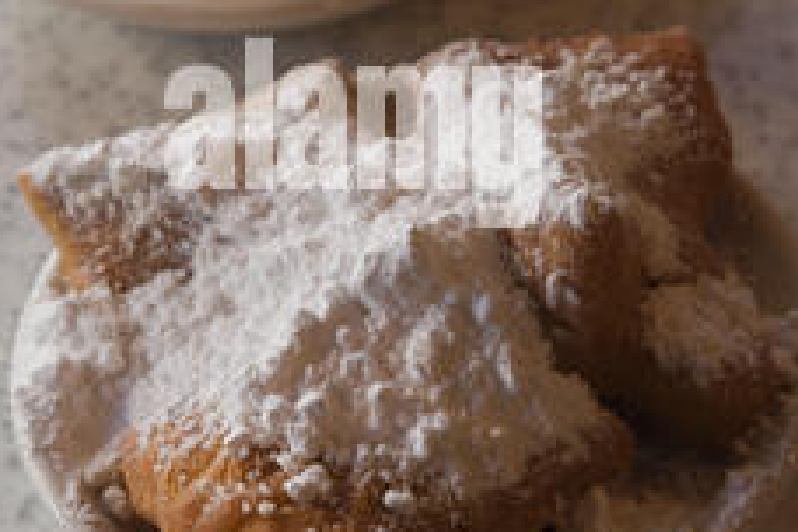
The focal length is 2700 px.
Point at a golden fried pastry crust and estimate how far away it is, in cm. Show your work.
Position in the image: (344, 530)
Endpoints: (141, 516), (624, 470)
Apparent span = √((624 − 141)² + (516 − 470)²) = 485 px
Physical span ≈ 7.9 cm
Distance from the camera = focal length × physical span ÷ apparent span = 2700 × 7.9 ÷ 485 = 44.0 cm
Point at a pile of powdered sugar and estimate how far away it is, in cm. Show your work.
Position in the image: (379, 341)
Endpoints: (43, 292), (792, 376)
Apparent span = √((792 − 43)² + (376 − 292)²) = 754 px
Physical span ≈ 12.8 cm
Distance from the camera = focal length × physical span ÷ apparent span = 2700 × 12.8 ÷ 754 = 45.8 cm
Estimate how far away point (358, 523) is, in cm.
43.9
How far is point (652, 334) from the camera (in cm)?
46.7
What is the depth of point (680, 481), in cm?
46.6
